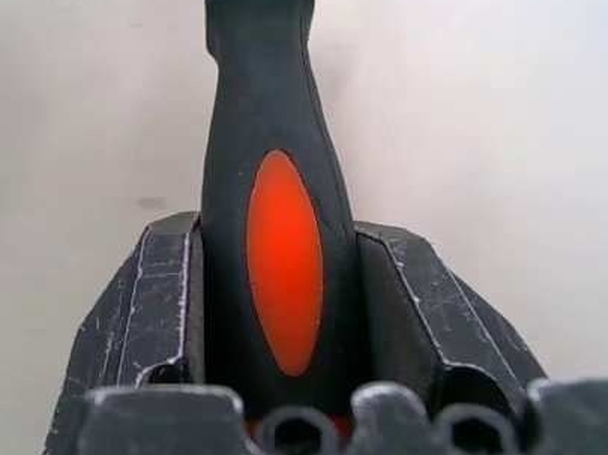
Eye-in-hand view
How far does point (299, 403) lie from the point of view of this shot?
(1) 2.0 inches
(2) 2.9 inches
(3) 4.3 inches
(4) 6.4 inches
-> 2
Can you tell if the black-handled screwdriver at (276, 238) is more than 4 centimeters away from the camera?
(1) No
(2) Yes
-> 2
